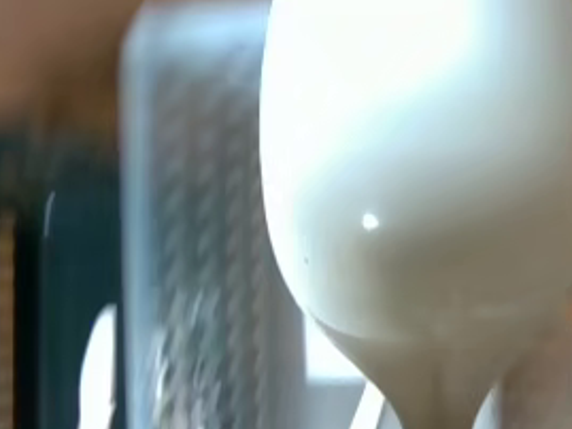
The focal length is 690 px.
distance camera to point (245, 183) (cm) = 31
estimated 3D distance, point (141, 221) to point (266, 315) (cm) = 8
point (277, 298) camera distance (cm) = 32
point (141, 221) vs point (94, 81) nearer = point (141, 221)
point (128, 319)/point (266, 315) closer to camera = point (128, 319)
point (92, 109) range from camera (cm) = 38
3D distance between point (92, 109) and point (277, 298) (cm) = 14
distance between point (245, 183) and point (94, 81) (cm) = 12
